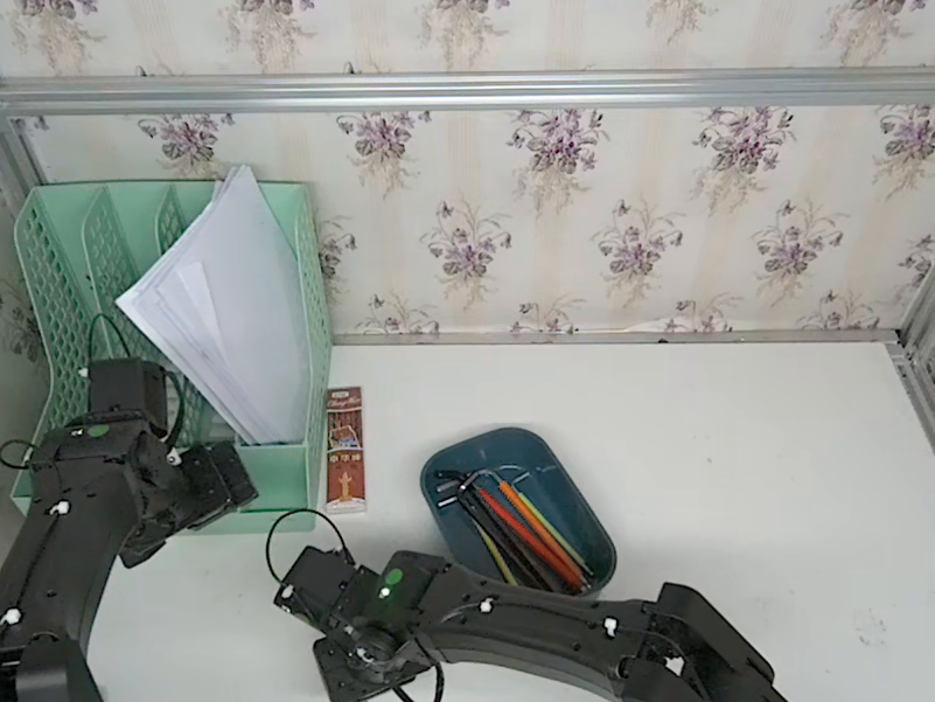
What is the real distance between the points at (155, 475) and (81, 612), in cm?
15.6
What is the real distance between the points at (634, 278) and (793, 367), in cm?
26.8
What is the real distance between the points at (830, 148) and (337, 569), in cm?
81.0
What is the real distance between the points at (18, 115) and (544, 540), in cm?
78.0
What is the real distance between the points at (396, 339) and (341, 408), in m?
0.181
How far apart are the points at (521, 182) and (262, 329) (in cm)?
38.6
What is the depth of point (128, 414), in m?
0.690
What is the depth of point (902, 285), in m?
1.225
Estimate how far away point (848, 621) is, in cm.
94.5
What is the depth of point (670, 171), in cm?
108.8
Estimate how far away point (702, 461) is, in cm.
109.6
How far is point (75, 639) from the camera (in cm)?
49.6
